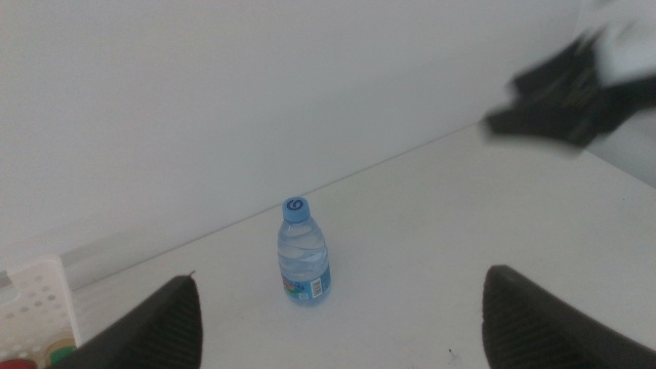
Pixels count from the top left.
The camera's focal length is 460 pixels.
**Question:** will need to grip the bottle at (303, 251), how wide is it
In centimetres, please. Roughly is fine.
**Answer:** About 6 cm.

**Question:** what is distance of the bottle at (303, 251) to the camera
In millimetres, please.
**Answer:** It's roughly 558 mm from the lens.

